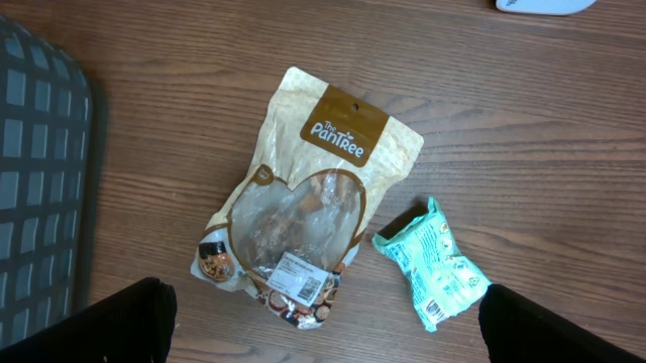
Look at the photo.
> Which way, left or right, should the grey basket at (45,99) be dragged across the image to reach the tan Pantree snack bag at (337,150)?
right
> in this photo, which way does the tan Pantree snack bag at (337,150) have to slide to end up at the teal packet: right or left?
right
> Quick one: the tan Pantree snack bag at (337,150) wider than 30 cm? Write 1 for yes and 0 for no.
0
